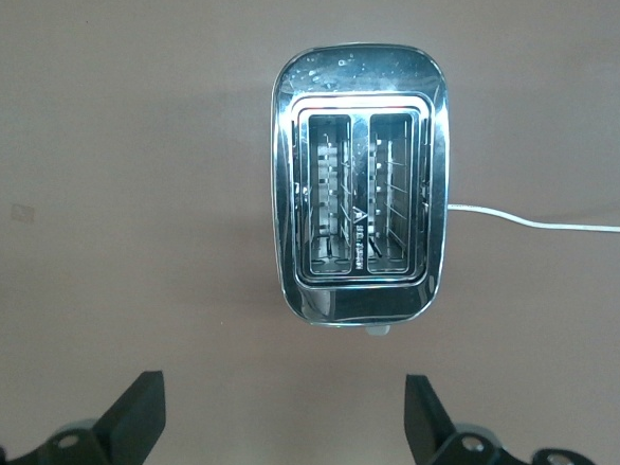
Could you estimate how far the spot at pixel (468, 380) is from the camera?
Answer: about 59.0 cm
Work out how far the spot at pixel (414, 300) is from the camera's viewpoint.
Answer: about 37.5 cm
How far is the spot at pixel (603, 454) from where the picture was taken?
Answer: about 61.2 cm
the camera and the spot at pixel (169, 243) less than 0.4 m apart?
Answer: no
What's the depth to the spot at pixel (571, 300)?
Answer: about 56.5 cm
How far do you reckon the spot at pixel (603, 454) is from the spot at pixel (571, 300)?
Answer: about 26.1 cm
